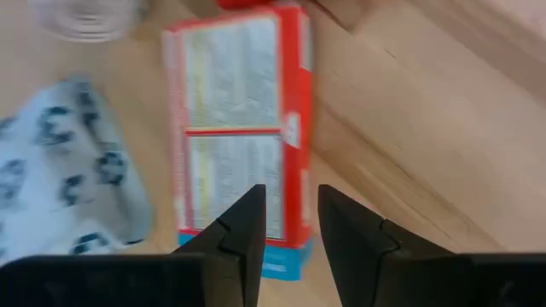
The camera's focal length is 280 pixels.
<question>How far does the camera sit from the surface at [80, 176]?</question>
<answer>16.8 cm</answer>
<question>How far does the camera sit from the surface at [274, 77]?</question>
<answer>12.5 cm</answer>
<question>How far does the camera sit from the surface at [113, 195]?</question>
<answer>17.9 cm</answer>
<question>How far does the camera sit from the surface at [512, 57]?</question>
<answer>11.3 cm</answer>
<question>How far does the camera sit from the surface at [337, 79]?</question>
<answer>13.6 cm</answer>
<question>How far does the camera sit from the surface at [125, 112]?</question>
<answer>18.1 cm</answer>
